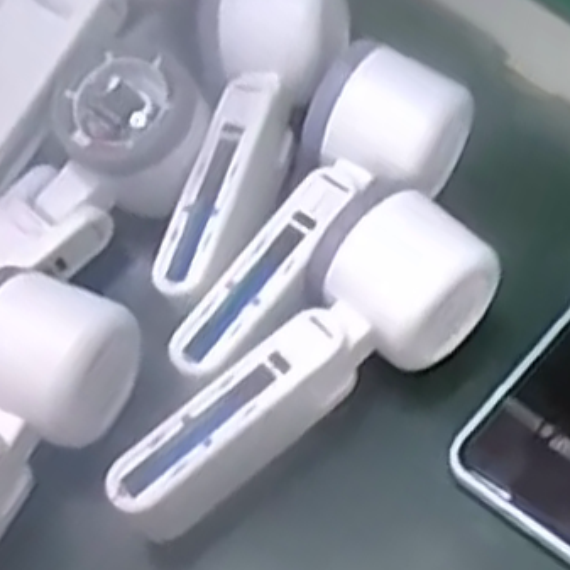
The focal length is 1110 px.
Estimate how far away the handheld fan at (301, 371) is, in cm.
40.9
